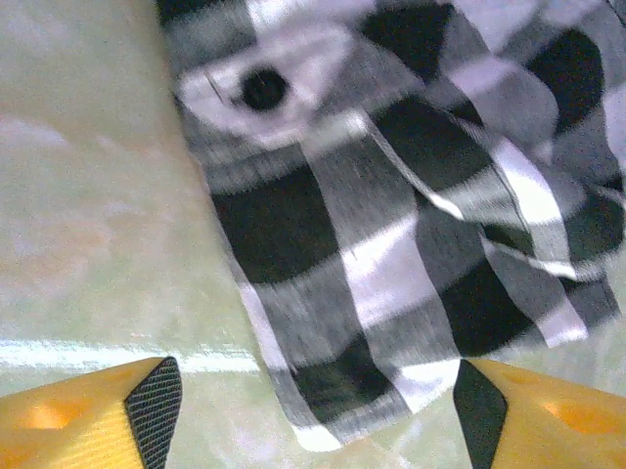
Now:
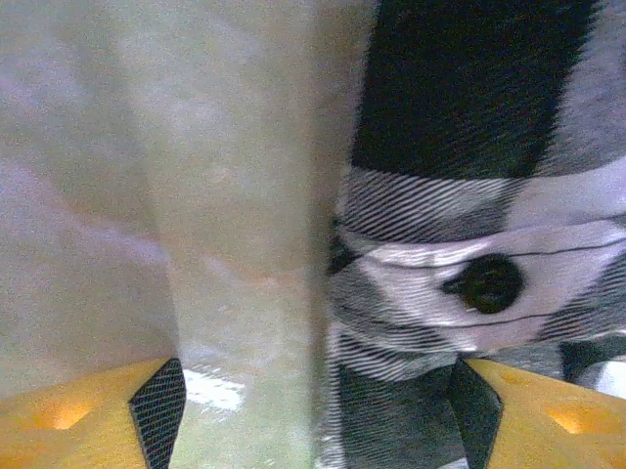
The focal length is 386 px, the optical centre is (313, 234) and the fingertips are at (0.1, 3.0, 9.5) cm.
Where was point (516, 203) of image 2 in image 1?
[254, 17]
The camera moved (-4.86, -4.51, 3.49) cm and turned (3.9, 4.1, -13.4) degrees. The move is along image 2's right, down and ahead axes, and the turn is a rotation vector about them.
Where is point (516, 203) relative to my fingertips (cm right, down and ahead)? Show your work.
Match in image 1: (254, 17)
Lens distortion: small
Without the rotation = (254, 17) rotated by (-3.9, -4.1, 13.4) degrees = (276, 38)
Disparity in x = 276 - 516 = -240 px
Pixels from centre = 276 - 313 = -37 px
Depth = (focal length * move right - pixels from centre * move ahead) / disparity = (386 * (-4.86) - (-37) * 3.49) / (-240) = (-1875.96 - (-129.13)) / (-240) = -1746.83 / (-240) = 7.3 cm
Right of the camera = (x - centre x) * depth / focal length = (516 - 313) * 7.3 / 386 = 3.8 cm
Down from the camera = (y - centre y) * depth / focal length = (203 - 234) * 7.3 / 386 = -0.6 cm
From the fingertips = (right, down, depth) - fingertips = (3.8, -0.6, 7.3) - (0.1, 3.0, 9.5) = (3.7, -3.6, -2.2) cm
Between the fingers? no
